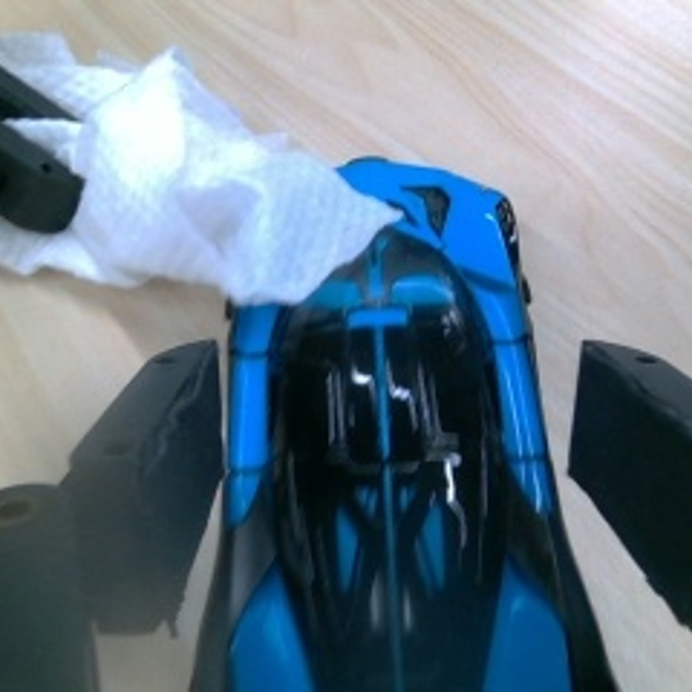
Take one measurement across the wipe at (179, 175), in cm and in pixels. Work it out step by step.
Real size ≈ 5.4 cm
Opposite edges: (165, 275), (193, 78)
Apparent size = sqrt((193 - 165)^2 + (275 - 78)^2) = 199 px
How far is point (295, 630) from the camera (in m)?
0.101
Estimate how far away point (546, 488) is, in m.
0.112
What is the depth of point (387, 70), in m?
0.207
